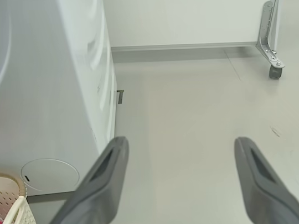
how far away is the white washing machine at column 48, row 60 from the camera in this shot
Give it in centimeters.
About 41.6 centimeters.

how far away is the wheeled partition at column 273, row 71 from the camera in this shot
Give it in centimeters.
About 96.6 centimeters.

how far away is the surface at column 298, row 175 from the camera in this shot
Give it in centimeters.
About 61.5 centimeters.

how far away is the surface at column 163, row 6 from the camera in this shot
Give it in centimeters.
About 99.3 centimeters.

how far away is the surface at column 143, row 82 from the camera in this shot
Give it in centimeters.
About 103.4 centimeters.

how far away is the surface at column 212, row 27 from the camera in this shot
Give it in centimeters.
About 103.6 centimeters.

